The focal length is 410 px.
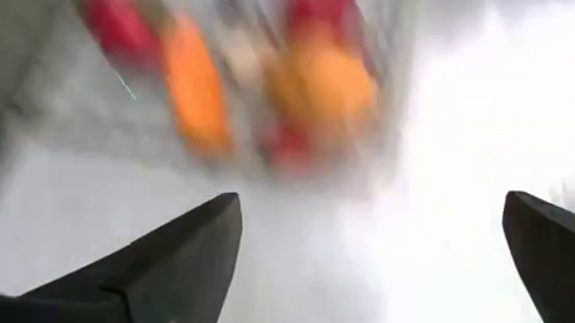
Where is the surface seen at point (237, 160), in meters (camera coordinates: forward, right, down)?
(0.369, -0.044, -0.001)

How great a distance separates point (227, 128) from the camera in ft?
1.197

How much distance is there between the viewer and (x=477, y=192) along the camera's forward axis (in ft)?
1.083

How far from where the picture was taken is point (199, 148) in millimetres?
364

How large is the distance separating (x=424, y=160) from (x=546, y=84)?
146 millimetres

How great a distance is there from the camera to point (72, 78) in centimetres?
42.1

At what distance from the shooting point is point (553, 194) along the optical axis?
32.0 cm

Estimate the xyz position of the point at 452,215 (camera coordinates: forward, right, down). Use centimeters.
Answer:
(32.6, 13.8, 4.6)

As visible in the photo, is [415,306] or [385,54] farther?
[385,54]

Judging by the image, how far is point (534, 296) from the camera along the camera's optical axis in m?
0.089

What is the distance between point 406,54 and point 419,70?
0.022 meters

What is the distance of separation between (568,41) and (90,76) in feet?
1.565

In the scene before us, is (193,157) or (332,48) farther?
(193,157)

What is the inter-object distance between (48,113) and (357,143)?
29.7cm

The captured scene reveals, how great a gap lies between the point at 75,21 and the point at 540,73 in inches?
18.85

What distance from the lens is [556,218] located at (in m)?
0.080

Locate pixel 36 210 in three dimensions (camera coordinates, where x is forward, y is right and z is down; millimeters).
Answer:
(376, -215, 42)

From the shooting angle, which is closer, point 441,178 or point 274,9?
point 441,178

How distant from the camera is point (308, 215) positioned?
34.2 centimetres

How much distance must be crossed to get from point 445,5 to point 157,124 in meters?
0.313

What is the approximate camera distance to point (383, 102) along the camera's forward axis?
37.2 centimetres
